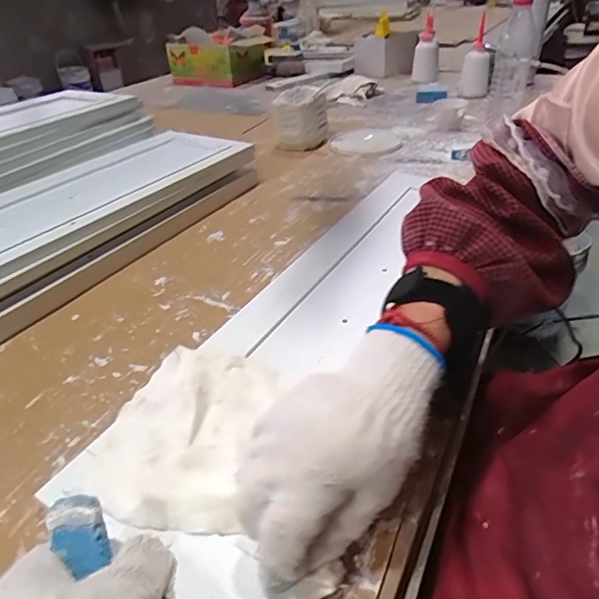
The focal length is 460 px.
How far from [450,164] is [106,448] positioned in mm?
636

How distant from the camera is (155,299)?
47.6cm

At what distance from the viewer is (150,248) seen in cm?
55.9

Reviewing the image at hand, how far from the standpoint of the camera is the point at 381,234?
0.541 m

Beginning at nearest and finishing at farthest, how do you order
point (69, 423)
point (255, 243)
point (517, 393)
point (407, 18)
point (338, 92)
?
1. point (69, 423)
2. point (517, 393)
3. point (255, 243)
4. point (338, 92)
5. point (407, 18)

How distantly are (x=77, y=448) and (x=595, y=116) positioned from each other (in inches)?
15.43

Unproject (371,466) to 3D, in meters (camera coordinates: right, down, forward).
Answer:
(0.034, 0.080, 0.221)

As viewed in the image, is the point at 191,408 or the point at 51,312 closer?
the point at 191,408

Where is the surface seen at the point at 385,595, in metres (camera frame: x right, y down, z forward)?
(0.046, 0.160, 0.251)

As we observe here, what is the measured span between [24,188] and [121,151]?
15.2 cm

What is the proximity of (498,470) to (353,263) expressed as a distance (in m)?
0.240

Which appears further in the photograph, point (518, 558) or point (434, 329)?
point (518, 558)

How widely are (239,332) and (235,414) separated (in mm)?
100

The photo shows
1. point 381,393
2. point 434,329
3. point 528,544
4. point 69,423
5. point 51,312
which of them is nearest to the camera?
point 381,393

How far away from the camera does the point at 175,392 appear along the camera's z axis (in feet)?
1.068

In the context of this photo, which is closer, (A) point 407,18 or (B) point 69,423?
(B) point 69,423

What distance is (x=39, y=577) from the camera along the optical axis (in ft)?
0.662

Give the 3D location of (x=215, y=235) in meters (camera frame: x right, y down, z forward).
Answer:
(-0.106, -0.081, 0.583)

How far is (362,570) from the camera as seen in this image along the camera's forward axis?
258 mm

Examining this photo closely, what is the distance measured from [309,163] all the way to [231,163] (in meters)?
0.173

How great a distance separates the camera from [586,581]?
25.2cm

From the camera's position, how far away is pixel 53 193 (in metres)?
0.585

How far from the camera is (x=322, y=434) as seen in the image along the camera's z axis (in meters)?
0.224
